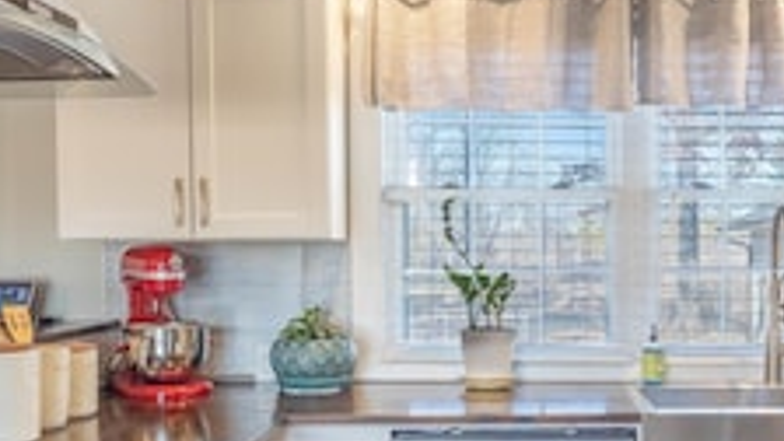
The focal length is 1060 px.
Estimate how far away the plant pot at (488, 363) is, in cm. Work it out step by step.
Endpoints: (488, 325), (488, 393)
True size ≈ 20.6 cm
Size in pixels = 393 - 325 = 68 px
Depth = focal length * true size / size in pixels = 1060 * 20.6 / 68 = 321.1 cm
